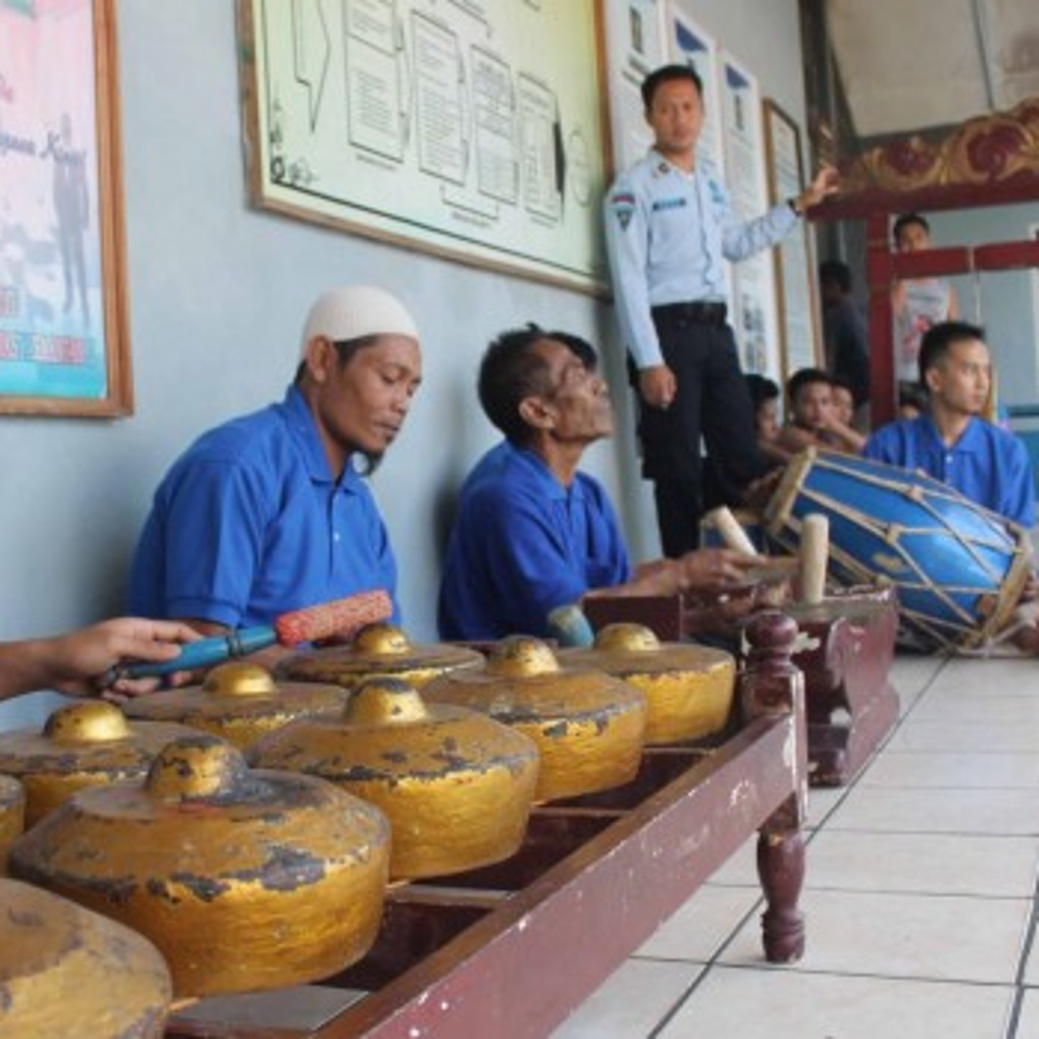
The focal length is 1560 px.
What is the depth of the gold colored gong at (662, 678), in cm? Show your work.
Endpoints: (562, 658), (732, 710)
Physical span ~ 19.3 cm
Span in pixels = sqrt((732 - 562)**2 + (710 - 658)**2) = 178 px
Distance from the camera = focal length * physical span / span in pixels = 1560 * 19.3 / 178 = 169.1 cm
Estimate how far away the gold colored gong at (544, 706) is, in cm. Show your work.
Endpoints: (491, 647), (634, 779)
Physical span ~ 17.7 cm
Span in pixels = sqrt((634 - 491)**2 + (779 - 647)**2) = 195 px
Distance from the camera = focal length * physical span / span in pixels = 1560 * 17.7 / 195 = 141.6 cm
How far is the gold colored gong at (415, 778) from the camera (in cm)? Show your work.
Endpoints: (347, 698), (519, 848)
Physical span ~ 17.3 cm
Span in pixels = sqrt((519 - 347)**2 + (848 - 698)**2) = 228 px
Distance from the camera = focal length * physical span / span in pixels = 1560 * 17.3 / 228 = 118.4 cm
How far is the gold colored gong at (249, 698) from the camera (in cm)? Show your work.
Endpoints: (122, 707), (347, 691)
Physical span ~ 21.2 cm
Span in pixels = sqrt((347 - 122)**2 + (707 - 691)**2) = 226 px
Distance from the camera = focal length * physical span / span in pixels = 1560 * 21.2 / 226 = 146.3 cm
